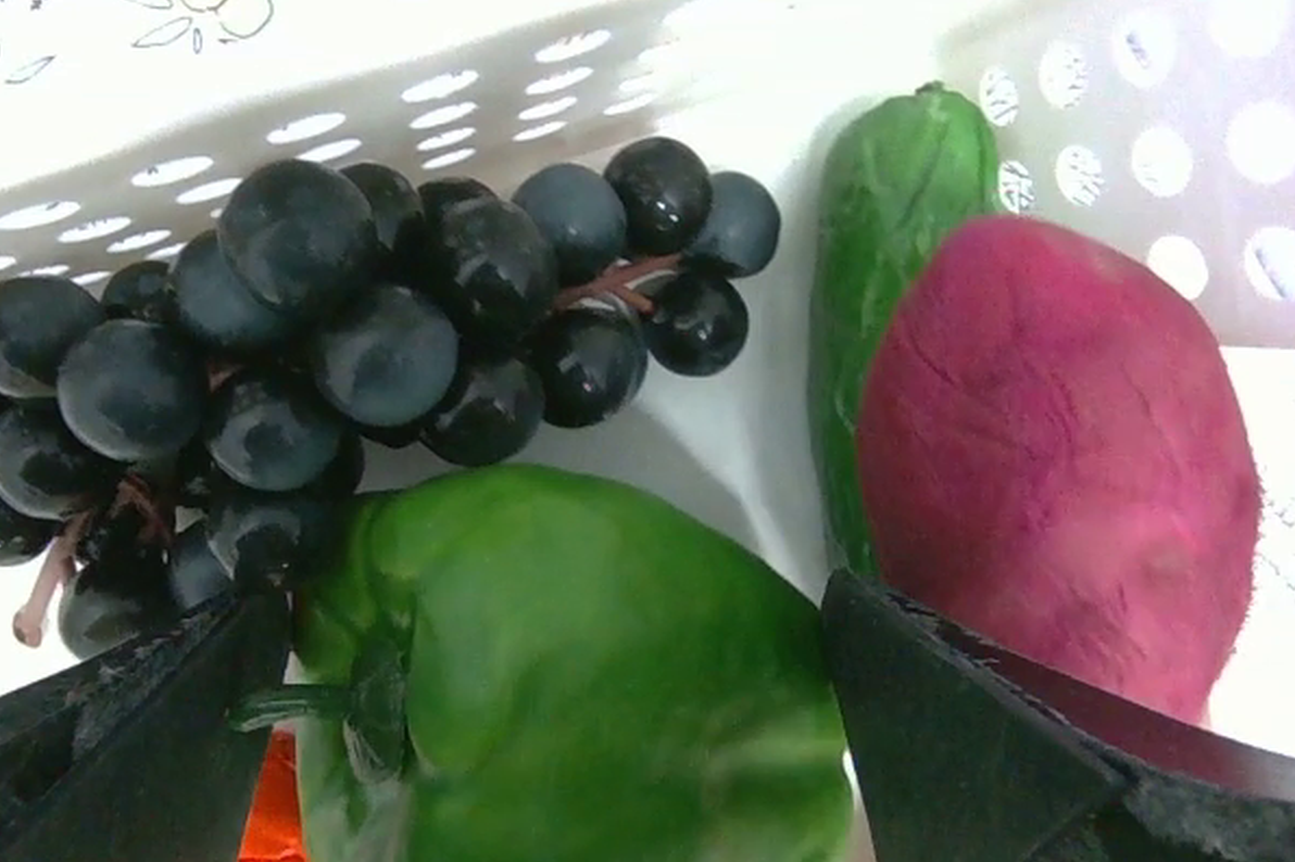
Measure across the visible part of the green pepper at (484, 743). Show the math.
True size ≈ 7.8 cm
Edge pixels: (298, 785), (824, 667)
Size in pixels = √((824 - 298)² + (785 - 667)²) = 539 px
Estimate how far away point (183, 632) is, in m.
0.116
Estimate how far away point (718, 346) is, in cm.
15.8
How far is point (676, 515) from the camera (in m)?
0.134
